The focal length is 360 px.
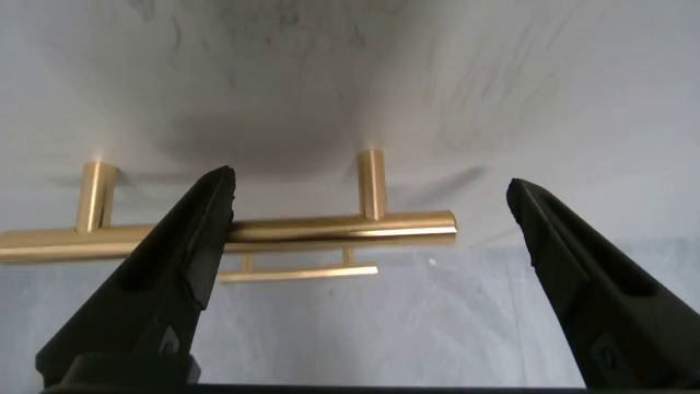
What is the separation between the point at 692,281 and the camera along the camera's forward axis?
534mm

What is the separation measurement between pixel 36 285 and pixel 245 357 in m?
0.331

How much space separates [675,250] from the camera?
1.817ft

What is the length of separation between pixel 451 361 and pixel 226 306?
1.086ft

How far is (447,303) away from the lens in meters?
0.525

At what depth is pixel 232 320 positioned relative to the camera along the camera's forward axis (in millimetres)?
517

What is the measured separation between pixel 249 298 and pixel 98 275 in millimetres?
226

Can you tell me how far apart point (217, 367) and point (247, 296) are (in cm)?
10.3

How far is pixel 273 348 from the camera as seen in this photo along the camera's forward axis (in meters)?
0.507

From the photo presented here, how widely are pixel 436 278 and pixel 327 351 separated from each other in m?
0.191

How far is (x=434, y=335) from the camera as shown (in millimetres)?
513

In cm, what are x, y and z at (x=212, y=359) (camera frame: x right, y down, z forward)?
(-19.0, 23.1, 50.2)

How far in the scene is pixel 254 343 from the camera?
509 millimetres

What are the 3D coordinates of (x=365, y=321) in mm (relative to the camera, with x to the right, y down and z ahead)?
(26, 182, 518)

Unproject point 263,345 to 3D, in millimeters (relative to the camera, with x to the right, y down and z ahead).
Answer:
(-121, 213, 509)

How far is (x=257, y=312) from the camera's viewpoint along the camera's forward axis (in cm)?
52.0

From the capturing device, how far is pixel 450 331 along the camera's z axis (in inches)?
20.26

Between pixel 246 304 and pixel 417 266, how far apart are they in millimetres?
259
